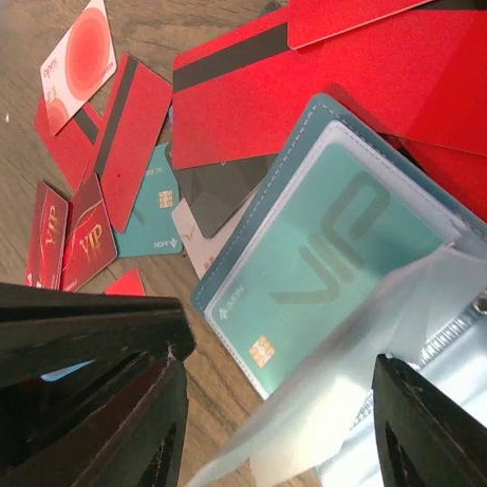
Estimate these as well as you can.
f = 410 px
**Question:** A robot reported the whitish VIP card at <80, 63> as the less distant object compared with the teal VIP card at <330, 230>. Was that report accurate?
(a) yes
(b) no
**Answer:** b

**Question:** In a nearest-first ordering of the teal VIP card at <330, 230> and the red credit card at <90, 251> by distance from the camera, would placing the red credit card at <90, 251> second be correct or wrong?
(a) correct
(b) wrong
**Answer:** a

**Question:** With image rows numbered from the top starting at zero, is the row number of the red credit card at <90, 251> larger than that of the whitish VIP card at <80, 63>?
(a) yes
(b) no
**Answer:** a

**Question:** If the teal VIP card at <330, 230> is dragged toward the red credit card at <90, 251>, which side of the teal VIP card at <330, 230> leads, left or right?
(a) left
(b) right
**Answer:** a

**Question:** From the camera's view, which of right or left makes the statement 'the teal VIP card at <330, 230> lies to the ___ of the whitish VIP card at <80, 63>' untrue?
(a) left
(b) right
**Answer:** a

